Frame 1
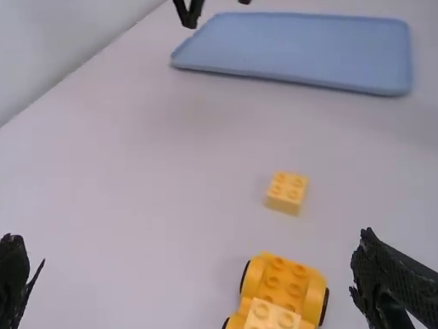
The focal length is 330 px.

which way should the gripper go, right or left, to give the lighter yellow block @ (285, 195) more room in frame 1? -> left
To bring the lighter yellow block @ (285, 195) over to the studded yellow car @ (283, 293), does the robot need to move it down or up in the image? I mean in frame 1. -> down
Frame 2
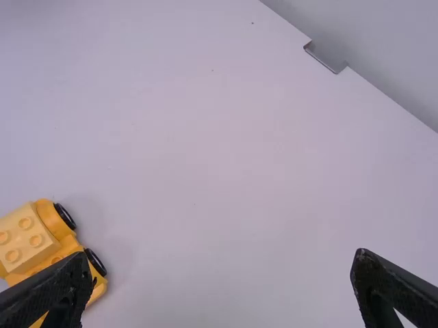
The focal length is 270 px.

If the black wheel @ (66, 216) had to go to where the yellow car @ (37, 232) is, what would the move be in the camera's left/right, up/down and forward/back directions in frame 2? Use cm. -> left 0.9 centimetres, down 0.7 centimetres, back 2.1 centimetres
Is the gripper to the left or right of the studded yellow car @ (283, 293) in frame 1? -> left
